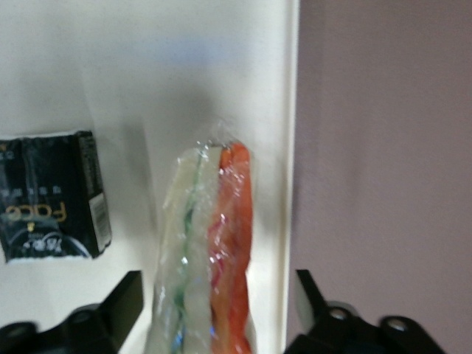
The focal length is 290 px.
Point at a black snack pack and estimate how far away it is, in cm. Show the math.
Pixel: (49, 195)
Edge pixels: (51, 135), (56, 257)
Size in the image = √((56 - 51)² + (257 - 135)²) = 122 px
Actual size ≈ 6.9 cm
Depth = focal length · actual size / size in the image = 290 · 6.9 / 122 = 16.4 cm
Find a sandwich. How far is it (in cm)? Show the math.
Pixel: (211, 243)
Edge pixels: (160, 247), (250, 248)
Size in the image = √((250 - 160)² + (248 - 247)²) = 90 px
Actual size ≈ 4.6 cm
Depth = focal length · actual size / size in the image = 290 · 4.6 / 90 = 14.8 cm
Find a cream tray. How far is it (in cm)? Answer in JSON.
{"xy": [184, 88], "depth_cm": 17.1}
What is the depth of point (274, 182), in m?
0.187
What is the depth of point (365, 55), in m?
0.174
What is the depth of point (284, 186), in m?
0.188
